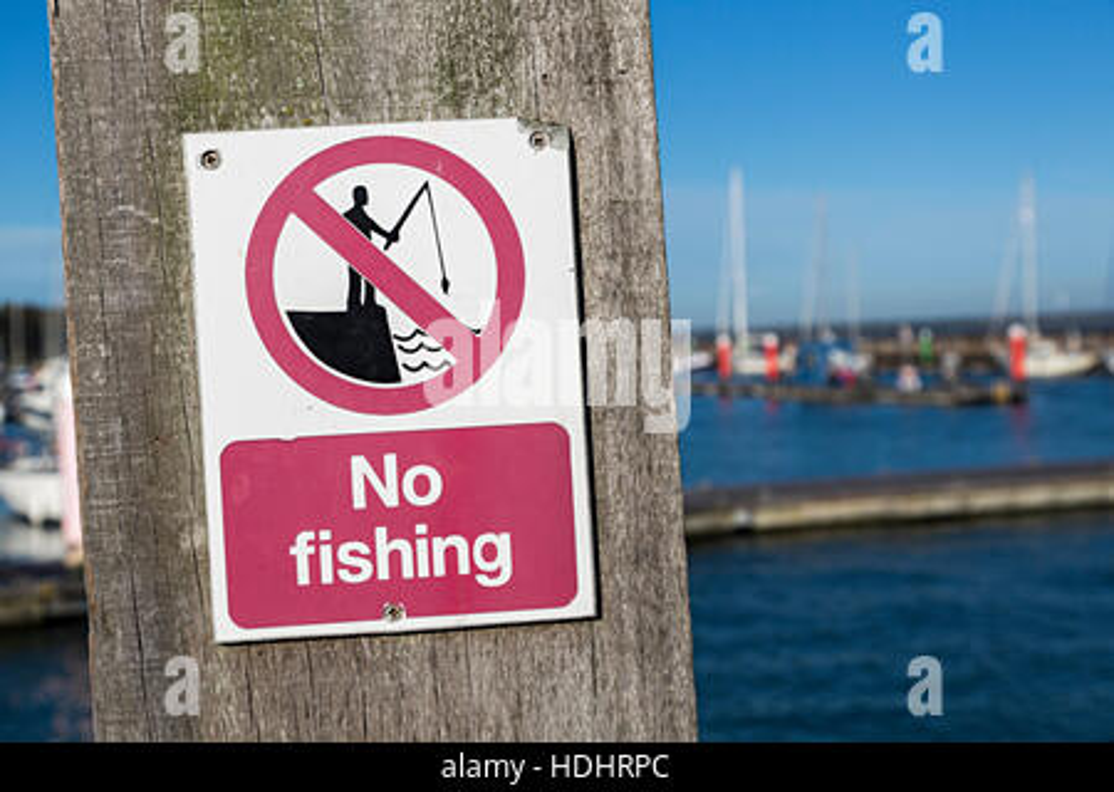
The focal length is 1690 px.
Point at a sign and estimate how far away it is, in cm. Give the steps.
Pixel: (392, 377)
Edge pixels: (372, 129), (407, 629)
Size in pixels = √((407 − 372)² + (629 − 129)²) = 501 px
Physical size ≈ 20.0 cm
Depth = focal length × physical size ÷ size in pixels = 1690 × 20.0 ÷ 501 = 67.5 cm
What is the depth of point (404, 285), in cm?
66.8
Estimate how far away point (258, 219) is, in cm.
67.7
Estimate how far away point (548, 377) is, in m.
0.678
